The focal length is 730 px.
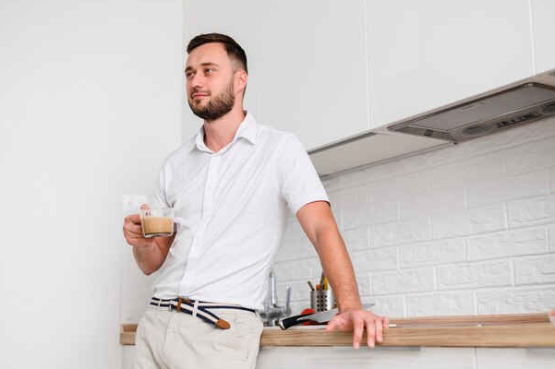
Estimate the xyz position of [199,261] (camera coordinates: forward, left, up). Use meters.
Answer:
(2.05, 0.22, -0.22)

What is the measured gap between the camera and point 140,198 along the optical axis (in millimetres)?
3265

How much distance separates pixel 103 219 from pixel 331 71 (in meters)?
1.31

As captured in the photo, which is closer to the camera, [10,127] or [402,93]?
[402,93]

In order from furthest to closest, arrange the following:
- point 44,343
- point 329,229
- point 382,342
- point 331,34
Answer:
point 44,343
point 331,34
point 329,229
point 382,342

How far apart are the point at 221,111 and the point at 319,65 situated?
444mm

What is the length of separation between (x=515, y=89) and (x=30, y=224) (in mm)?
2036

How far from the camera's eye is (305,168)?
207cm

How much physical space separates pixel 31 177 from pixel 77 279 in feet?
1.53

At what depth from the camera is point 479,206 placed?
238 centimetres

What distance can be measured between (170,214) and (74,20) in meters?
1.59

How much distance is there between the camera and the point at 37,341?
9.66ft

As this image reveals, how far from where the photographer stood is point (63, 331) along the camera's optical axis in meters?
3.01

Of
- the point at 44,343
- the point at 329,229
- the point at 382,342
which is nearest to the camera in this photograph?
the point at 382,342

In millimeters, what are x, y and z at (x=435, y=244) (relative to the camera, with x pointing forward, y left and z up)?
(2516, -547, -206)

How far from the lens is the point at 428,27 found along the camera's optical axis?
2036mm

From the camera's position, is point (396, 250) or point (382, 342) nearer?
point (382, 342)

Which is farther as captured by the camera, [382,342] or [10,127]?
[10,127]

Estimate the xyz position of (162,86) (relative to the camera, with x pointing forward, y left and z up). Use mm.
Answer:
(3470, 551, 469)

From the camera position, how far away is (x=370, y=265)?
9.02ft

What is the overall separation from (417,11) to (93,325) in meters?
1.90

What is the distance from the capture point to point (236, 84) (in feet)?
7.69

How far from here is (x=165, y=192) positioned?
236cm
